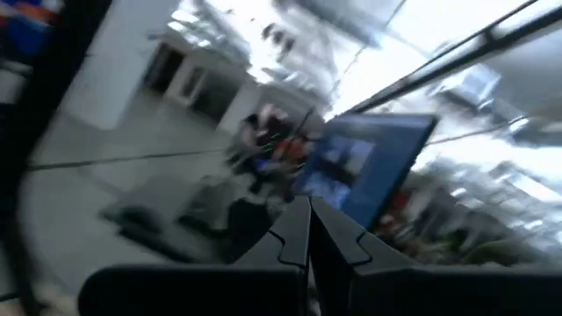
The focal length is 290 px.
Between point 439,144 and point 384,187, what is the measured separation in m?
3.672

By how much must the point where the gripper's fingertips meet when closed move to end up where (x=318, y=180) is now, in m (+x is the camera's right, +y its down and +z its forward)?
(0.131, 0.061, 0.992)

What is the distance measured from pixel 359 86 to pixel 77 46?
4.184 meters

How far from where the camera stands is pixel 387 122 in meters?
0.853

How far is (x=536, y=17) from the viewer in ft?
7.010

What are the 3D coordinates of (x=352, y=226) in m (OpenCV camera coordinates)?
(0.019, 0.018, 0.078)

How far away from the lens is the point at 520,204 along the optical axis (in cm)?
362.1

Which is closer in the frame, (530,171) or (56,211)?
(56,211)

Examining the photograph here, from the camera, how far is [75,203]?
218.2cm

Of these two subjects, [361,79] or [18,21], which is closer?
[18,21]

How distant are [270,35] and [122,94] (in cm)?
226.3

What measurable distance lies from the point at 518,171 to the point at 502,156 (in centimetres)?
26.6

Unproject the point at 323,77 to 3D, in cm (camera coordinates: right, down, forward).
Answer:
(63.5, -123.4, 429.7)

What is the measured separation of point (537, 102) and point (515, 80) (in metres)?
0.373

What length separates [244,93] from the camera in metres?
4.617

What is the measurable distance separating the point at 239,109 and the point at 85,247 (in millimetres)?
3197

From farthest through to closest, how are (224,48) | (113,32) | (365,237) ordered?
1. (224,48)
2. (113,32)
3. (365,237)

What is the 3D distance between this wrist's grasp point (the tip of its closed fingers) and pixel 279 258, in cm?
4.9

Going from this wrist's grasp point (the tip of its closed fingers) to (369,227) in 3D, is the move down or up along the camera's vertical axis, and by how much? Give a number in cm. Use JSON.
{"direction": "down", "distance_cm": 13.8}

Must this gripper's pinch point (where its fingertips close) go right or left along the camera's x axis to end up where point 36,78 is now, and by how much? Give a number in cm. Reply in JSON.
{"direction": "left", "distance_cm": 29.5}

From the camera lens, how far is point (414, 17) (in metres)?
3.226

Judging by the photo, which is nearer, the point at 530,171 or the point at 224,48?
the point at 530,171

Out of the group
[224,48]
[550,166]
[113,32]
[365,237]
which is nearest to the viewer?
[365,237]

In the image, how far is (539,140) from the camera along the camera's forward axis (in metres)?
3.525

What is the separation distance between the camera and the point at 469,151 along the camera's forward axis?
3.744 meters

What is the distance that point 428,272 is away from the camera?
36mm

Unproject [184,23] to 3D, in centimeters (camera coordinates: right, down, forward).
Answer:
(-148.9, -210.4, 437.8)
